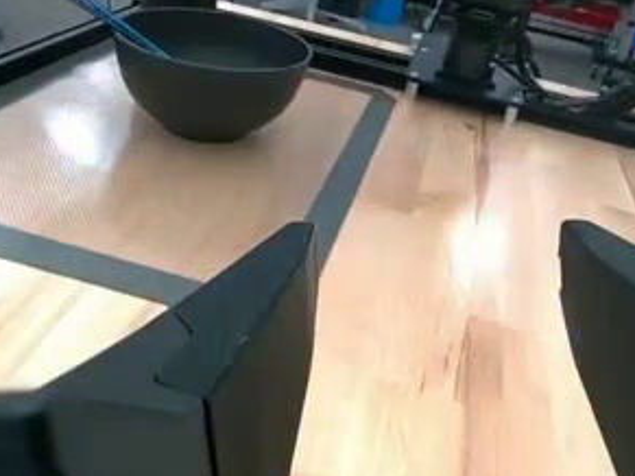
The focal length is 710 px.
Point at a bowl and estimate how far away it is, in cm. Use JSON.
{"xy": [214, 70], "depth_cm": 48.3}
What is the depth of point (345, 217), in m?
0.48
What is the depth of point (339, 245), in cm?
44.5
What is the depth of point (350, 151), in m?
0.58
